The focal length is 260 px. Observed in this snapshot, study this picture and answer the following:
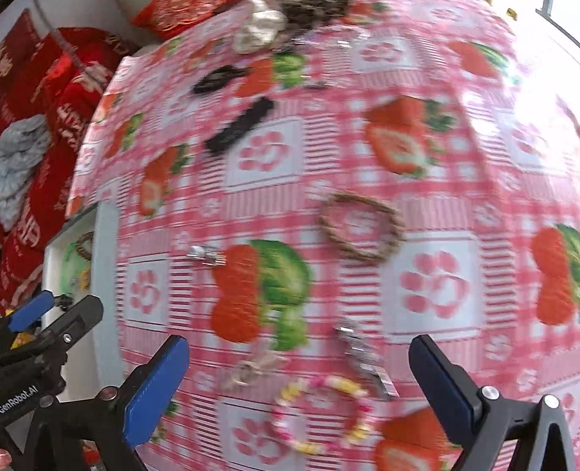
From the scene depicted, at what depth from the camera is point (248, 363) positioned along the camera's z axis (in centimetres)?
17.0

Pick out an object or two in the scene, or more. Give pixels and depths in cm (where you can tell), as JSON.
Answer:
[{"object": "pink bead bracelet", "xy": [326, 415]}, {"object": "black clip", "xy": [240, 125], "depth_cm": 23.6}, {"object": "tablecloth", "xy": [432, 144], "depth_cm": 17.6}, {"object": "brown braided bracelet", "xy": [362, 227]}]

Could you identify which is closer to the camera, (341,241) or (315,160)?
(341,241)

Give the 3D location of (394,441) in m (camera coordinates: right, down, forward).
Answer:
(0.071, 0.138, 0.125)

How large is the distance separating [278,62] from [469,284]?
11.76 inches

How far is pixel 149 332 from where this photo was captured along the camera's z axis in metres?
0.21

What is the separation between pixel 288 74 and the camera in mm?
249

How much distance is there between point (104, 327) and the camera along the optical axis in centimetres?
21.0

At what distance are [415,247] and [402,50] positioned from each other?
0.22 m

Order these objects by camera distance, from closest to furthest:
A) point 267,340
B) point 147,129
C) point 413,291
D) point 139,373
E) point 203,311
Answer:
point 139,373 → point 413,291 → point 267,340 → point 203,311 → point 147,129

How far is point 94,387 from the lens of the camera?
0.714ft

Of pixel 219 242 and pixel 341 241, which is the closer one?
pixel 341 241

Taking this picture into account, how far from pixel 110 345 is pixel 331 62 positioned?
38.3 cm

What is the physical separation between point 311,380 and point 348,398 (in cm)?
2.9

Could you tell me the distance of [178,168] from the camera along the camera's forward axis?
0.26 meters

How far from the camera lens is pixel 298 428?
0.15 m

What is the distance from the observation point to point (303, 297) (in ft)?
0.58

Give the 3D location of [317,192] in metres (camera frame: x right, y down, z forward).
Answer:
(0.021, -0.033, 0.195)
